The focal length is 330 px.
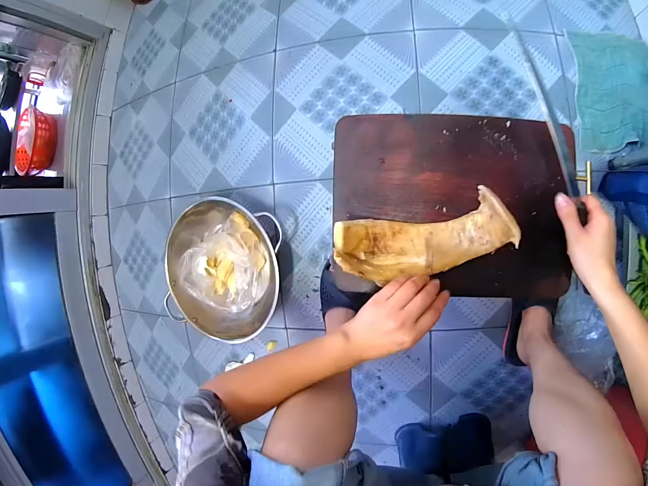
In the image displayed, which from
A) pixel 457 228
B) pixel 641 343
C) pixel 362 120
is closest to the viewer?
pixel 641 343

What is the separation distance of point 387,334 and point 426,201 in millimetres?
189

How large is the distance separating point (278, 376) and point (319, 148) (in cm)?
43.9

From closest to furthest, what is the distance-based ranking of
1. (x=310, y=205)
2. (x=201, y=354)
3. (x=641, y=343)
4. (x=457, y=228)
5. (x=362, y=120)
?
(x=641, y=343), (x=457, y=228), (x=362, y=120), (x=310, y=205), (x=201, y=354)

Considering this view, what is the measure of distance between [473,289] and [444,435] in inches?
12.43

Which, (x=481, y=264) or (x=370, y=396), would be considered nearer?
(x=481, y=264)

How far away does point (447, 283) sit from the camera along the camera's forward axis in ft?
1.441

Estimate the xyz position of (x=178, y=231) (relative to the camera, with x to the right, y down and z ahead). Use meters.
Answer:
(-0.331, -0.024, 0.691)

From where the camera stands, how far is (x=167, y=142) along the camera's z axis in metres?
0.765

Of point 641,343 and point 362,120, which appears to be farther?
point 362,120

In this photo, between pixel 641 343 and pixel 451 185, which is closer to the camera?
pixel 641 343

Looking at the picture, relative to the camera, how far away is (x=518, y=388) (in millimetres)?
570

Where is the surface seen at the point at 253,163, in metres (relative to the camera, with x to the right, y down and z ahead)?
(-0.157, -0.169, 0.687)

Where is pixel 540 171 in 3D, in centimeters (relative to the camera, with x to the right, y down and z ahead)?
(29.5, -10.2, 37.7)

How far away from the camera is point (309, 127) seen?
63.9cm

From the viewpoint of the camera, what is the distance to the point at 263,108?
0.667m

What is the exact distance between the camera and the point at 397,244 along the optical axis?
17.08 inches

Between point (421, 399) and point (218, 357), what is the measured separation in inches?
19.79

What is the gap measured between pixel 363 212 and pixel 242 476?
14.58 inches

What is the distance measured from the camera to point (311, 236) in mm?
660

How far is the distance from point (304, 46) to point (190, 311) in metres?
0.636

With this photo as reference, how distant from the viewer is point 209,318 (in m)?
0.684

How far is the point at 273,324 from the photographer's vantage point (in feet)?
2.336
